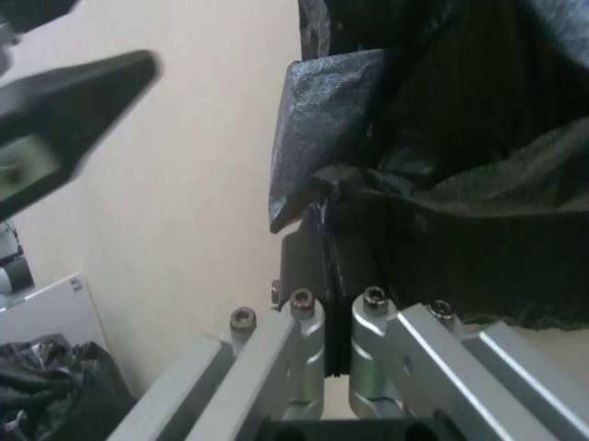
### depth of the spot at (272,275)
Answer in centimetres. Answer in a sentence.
The distance between the lens and the spot at (272,275) is 48.2 cm.

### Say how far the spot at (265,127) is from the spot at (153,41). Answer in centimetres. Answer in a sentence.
The spot at (153,41) lies at a distance from the spot at (265,127) of about 25.0 cm.

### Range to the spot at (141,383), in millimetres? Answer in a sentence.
The range from the camera to the spot at (141,383) is 984 mm.

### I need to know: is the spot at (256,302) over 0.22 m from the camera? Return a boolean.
true

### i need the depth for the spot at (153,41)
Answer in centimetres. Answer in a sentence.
The distance from the camera to the spot at (153,41) is 49.5 cm.

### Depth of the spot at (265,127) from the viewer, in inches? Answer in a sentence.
The distance from the camera to the spot at (265,127) is 16.0 in.

